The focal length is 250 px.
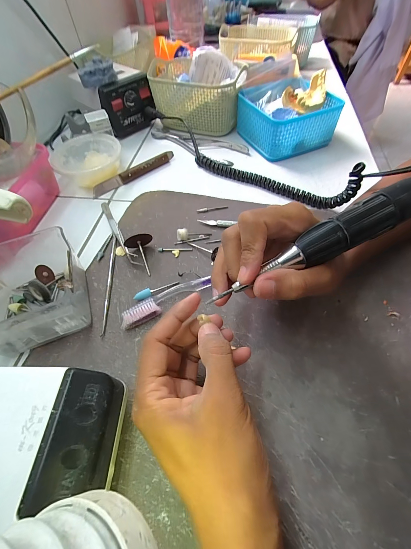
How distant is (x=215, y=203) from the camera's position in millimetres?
348

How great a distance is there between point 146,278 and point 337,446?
229mm

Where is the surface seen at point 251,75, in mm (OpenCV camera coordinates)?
(78, -335, 419)

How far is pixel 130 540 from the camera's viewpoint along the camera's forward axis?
3.03 inches

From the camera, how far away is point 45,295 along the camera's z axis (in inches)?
10.22

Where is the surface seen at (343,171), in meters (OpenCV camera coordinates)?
(0.213, -0.159, 0.384)

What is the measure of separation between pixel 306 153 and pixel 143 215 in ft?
0.958

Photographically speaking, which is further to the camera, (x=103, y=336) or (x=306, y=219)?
(x=103, y=336)

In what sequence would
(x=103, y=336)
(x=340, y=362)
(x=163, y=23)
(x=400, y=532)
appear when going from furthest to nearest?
(x=163, y=23) > (x=103, y=336) > (x=340, y=362) > (x=400, y=532)

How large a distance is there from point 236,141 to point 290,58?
0.173 m

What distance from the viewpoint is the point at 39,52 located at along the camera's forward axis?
1.626ft

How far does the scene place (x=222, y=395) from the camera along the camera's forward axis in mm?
139

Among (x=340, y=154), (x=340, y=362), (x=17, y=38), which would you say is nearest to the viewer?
(x=340, y=362)

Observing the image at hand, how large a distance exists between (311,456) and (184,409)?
11.1cm

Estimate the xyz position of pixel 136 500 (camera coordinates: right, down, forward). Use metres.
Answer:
(-0.048, 0.157, 0.174)

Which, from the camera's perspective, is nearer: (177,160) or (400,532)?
(400,532)

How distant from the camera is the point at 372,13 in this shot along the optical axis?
48.14 inches

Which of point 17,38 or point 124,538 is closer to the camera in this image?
point 124,538

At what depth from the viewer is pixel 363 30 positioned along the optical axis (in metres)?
1.280

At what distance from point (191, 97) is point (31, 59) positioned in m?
0.387

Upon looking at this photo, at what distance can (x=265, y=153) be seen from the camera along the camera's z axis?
403mm

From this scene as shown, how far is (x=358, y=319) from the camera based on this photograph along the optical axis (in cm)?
24.3
